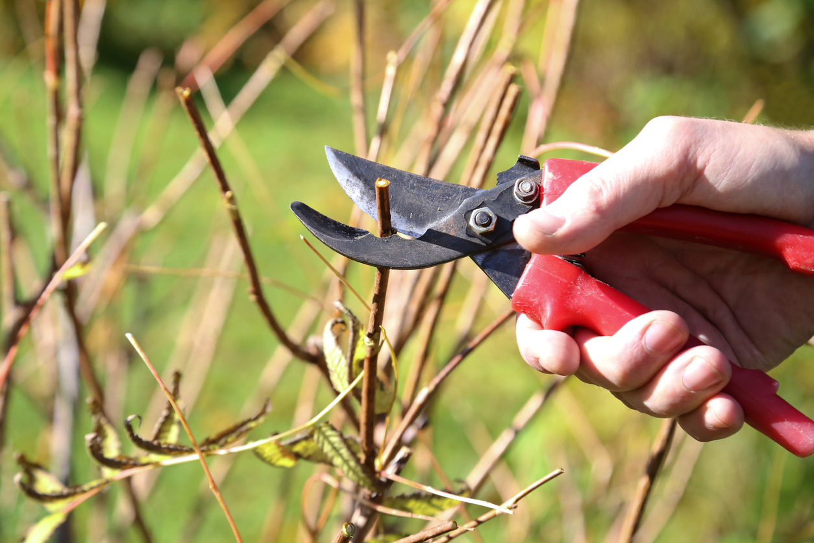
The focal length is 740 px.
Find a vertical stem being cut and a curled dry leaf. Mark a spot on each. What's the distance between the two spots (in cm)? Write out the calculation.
Vertical stem being cut: at (374, 330), depth ≈ 20.4 cm
Curled dry leaf: at (49, 485), depth ≈ 23.0 cm
Difference across the image ≈ 11.3 cm
Depth difference = 23.0 - 20.4 = 2.6 cm
Distance = √(difference across the image² + depth difference²) = √(11.3² + 2.6²) = 11.6 cm
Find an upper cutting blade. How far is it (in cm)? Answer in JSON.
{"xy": [404, 193], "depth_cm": 27.5}
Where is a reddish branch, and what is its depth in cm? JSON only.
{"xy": [239, 228], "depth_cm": 23.6}
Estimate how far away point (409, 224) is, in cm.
27.4
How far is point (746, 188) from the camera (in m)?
0.269
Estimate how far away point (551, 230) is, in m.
0.242
